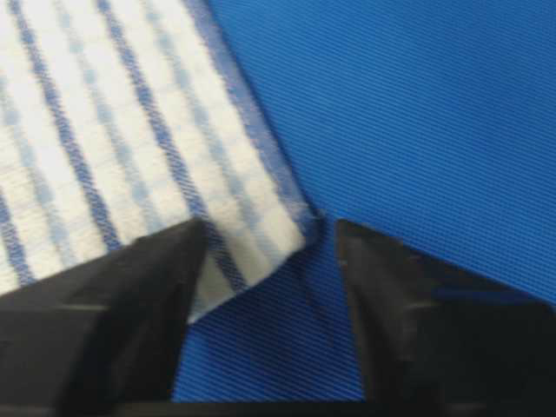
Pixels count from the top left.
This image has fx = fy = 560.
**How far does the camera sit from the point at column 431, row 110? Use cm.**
roughly 17.5 centimeters

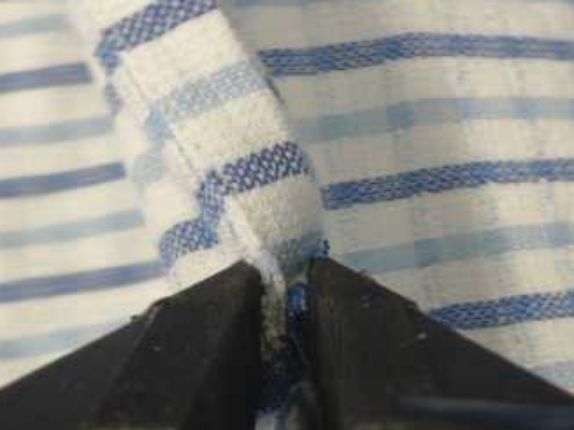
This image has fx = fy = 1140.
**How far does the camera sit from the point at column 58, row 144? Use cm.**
roughly 26.7 centimeters

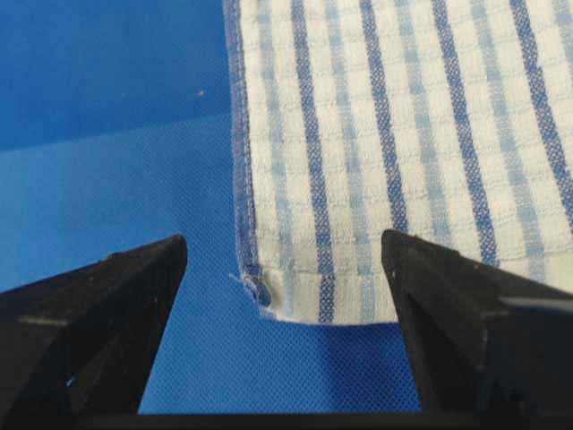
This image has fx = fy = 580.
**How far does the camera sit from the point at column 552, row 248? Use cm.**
roughly 19.0 centimeters

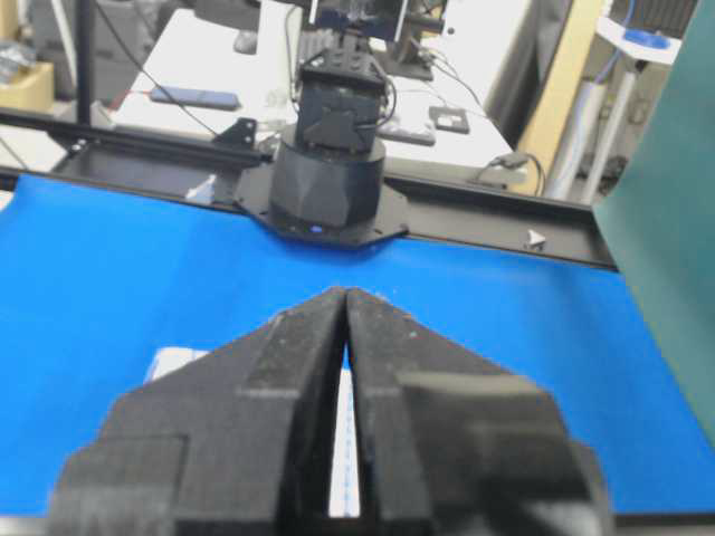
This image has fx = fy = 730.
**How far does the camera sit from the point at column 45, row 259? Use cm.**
roughly 68.4 centimeters

